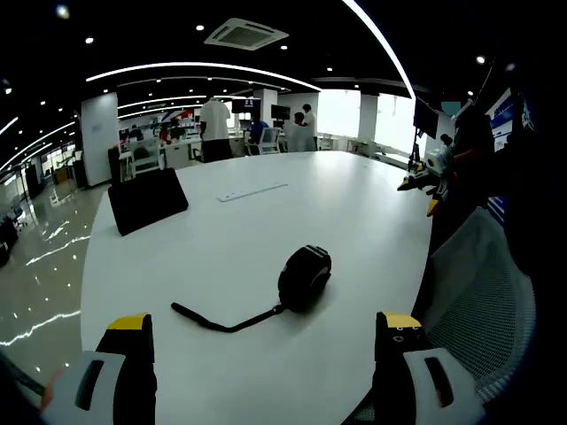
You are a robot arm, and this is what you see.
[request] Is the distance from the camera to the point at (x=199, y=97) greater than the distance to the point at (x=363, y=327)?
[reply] Yes.
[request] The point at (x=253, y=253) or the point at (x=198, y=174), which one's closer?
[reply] The point at (x=253, y=253).
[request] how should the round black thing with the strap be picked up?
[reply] grip it gently around its rounded body rather than pulling on the strap.
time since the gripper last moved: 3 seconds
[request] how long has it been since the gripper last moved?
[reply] it's been 3 seconds since the gripper last moved.
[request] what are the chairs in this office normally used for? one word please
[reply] sitting
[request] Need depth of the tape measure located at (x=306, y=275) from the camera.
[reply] ~9.3 in.
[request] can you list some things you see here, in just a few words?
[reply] white table, chairs, people, ceiling lights, gripper fingers
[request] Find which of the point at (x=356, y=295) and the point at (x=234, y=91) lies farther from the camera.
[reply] The point at (x=234, y=91).
